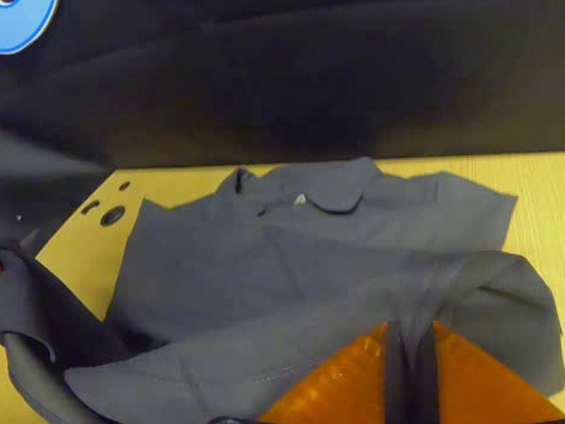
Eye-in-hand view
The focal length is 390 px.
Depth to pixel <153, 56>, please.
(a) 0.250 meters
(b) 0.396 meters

(b)

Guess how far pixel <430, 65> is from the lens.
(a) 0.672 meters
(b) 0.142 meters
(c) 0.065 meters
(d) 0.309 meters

(d)

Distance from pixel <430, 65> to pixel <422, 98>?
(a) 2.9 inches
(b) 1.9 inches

(b)

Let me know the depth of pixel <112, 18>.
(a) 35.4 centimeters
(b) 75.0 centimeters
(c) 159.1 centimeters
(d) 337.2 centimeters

(a)

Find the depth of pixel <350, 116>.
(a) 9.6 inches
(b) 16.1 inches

(b)

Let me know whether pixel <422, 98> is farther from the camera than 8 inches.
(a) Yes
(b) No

(a)

